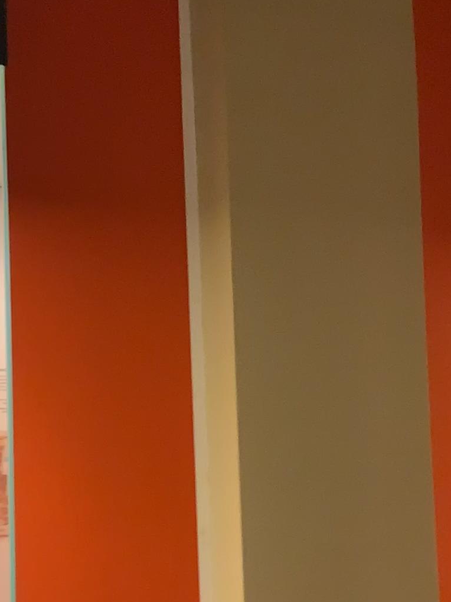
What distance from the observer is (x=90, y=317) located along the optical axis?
1.96 metres

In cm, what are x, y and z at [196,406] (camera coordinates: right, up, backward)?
(-6, -23, -202)

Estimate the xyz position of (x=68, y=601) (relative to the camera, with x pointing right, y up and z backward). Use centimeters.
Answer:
(-31, -60, -184)

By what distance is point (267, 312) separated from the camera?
2.03 meters

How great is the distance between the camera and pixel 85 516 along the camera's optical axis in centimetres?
189

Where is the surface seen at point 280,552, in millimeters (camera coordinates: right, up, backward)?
(118, -531, -1974)

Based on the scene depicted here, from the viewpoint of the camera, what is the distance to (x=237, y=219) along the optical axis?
6.63ft

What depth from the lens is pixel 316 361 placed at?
6.84 feet

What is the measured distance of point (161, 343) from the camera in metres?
2.04

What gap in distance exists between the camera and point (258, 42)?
2106 millimetres

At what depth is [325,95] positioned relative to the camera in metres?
2.21

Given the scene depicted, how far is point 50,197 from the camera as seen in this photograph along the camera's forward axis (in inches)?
77.1

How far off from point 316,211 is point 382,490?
0.64m
